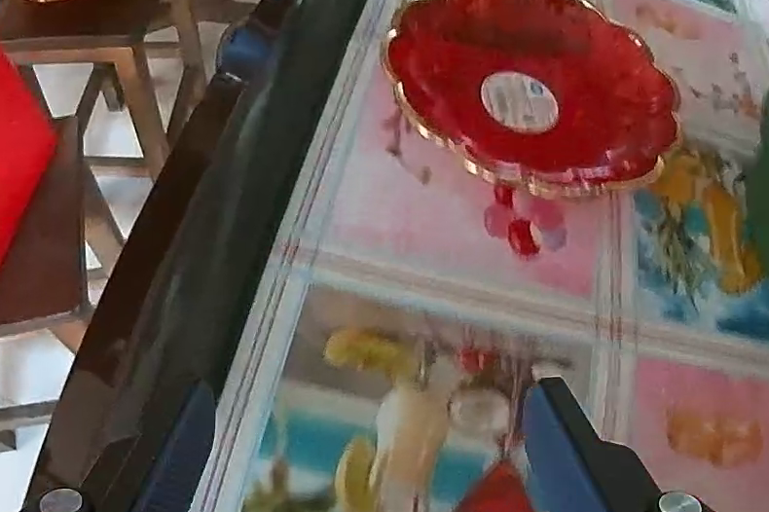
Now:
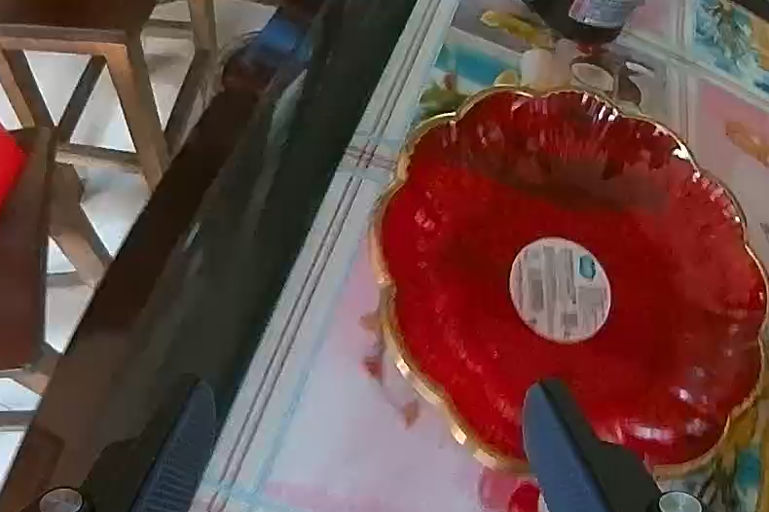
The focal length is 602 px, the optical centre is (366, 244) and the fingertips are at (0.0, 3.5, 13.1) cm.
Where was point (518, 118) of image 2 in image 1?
out of view
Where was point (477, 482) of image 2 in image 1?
[482, 217]
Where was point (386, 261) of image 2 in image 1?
[397, 76]
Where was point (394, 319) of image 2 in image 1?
[410, 107]
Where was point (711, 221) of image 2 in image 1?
[625, 53]
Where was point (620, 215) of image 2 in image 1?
[556, 57]
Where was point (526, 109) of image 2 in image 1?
out of view
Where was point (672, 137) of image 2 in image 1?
[586, 4]
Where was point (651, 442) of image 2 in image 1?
[596, 178]
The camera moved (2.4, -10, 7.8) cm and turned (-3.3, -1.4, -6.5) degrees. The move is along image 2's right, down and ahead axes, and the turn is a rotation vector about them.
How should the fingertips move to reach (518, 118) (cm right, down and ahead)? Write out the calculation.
Same point in image 1: out of view, so can't triangulate
Estimated depth ≈ 23.2 cm
Right of the camera ≈ 6.1 cm
Down from the camera ≈ -5.1 cm
From the fingertips = (right, down, depth) − fingertips = (6.1, -5.1, 23.2) − (0.0, 3.5, 13.1) = (6.1, -8.6, 10.1) cm
Between the fingers? no
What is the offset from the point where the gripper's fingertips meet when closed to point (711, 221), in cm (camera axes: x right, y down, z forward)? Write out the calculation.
Same point in image 1: (625, 53)
Lens distortion: too large to triangulate
Estimated depth ≈ 22.2 cm
Right of the camera ≈ 14.4 cm
Down from the camera ≈ -1.0 cm
From the fingertips = (right, down, depth) − fingertips = (14.4, -1.0, 22.2) − (0.0, 3.5, 13.1) = (14.4, -4.5, 9.1) cm
Between the fingers? no
